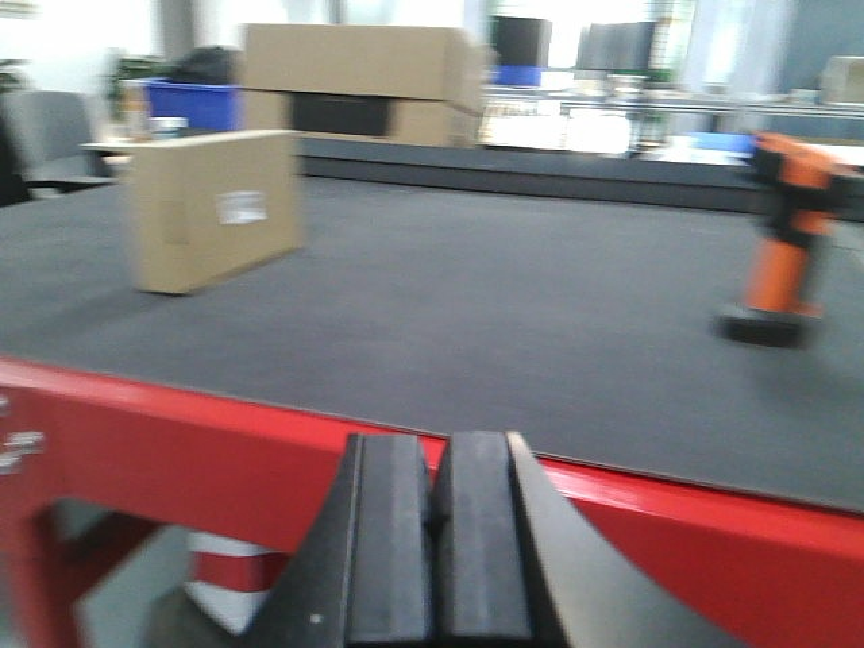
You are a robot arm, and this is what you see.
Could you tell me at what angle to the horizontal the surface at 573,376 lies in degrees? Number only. 0
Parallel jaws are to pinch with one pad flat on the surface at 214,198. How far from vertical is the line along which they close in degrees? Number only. 90
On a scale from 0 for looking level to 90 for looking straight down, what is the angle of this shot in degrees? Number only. 22
